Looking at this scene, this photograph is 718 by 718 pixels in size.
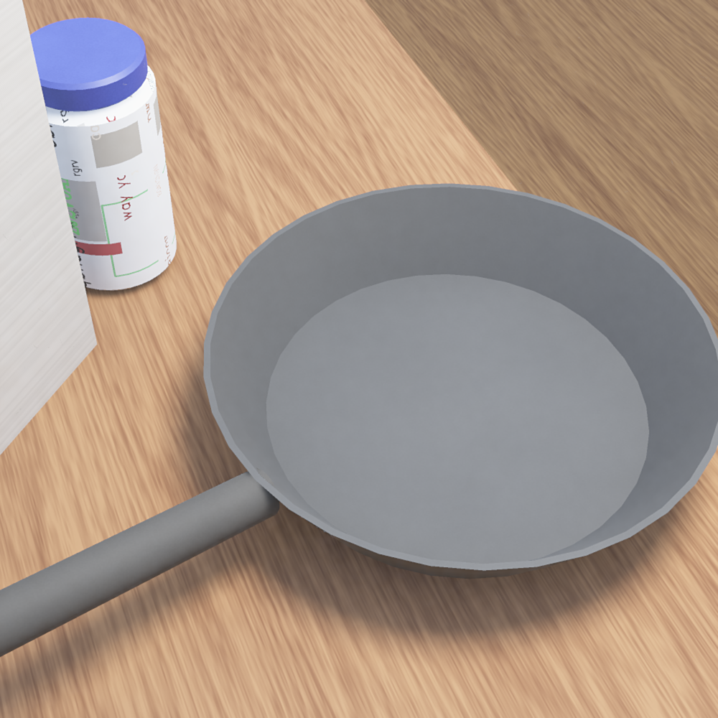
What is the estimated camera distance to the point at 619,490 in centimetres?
52.2

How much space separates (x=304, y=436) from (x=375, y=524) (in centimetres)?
6.0

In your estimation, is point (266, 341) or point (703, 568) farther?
point (266, 341)

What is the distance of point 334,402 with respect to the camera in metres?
0.554

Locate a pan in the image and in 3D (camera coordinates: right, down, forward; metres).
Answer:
(432, 395), at (0.036, 0.018, 0.558)

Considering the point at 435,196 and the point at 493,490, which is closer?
the point at 493,490

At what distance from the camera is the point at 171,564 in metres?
0.446

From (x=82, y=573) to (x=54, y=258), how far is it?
164mm

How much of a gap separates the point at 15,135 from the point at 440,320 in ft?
0.772

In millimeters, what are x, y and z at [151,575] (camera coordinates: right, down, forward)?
(-80, 84, 441)

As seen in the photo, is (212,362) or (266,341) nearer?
(212,362)

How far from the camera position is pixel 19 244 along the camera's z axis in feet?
1.616

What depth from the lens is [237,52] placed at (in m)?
0.770

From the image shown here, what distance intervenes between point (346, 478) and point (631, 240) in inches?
7.59

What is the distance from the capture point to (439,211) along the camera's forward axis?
608 mm

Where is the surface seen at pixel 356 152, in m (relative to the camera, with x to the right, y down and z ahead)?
(-0.002, -0.127, 0.697)

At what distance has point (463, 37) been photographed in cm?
218.4

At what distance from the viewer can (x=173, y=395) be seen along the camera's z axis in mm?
561
